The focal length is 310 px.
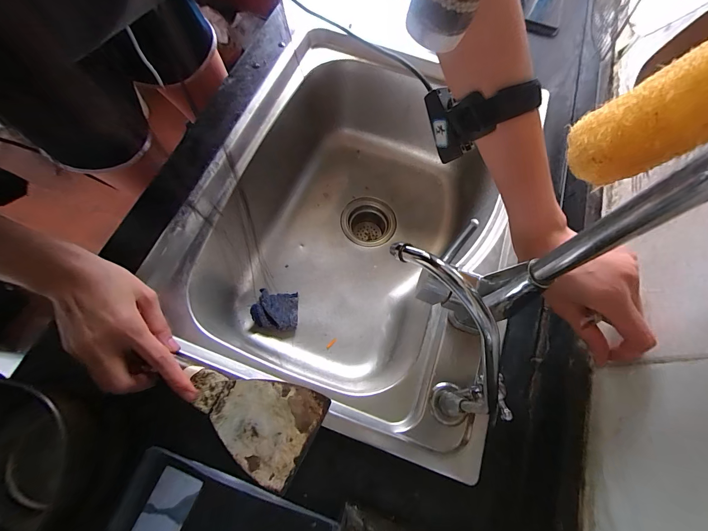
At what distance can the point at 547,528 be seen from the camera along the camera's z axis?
0.277 metres

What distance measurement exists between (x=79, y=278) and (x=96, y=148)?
1.002 feet

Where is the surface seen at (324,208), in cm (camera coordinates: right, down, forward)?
(-5.8, -11.4, 62.0)

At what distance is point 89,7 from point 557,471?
54.0cm

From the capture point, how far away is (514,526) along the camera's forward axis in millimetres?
307

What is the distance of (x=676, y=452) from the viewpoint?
0.712 ft

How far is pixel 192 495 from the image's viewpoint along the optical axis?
0.293 m

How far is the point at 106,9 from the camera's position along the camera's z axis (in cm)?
23.1

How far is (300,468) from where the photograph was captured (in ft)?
1.009

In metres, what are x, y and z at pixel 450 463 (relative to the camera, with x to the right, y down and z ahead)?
(0.098, 0.201, 0.318)

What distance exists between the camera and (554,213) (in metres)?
0.287

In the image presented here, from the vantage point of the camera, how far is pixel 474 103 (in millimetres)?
260

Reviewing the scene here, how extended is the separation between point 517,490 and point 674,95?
0.359 meters

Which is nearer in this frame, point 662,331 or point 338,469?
point 662,331

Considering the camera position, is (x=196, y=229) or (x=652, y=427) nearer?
(x=652, y=427)

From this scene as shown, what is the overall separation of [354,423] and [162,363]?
0.199 metres

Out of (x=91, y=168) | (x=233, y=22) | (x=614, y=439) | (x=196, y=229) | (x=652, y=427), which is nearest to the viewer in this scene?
(x=652, y=427)

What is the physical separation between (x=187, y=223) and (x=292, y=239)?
21.3cm

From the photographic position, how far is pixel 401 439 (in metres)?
0.331

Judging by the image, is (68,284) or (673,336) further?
(68,284)

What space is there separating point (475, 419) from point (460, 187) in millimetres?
428

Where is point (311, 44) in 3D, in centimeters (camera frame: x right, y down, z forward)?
(-7.2, -37.5, 52.9)

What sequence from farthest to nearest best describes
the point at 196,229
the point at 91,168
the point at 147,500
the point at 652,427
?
1. the point at 91,168
2. the point at 196,229
3. the point at 147,500
4. the point at 652,427
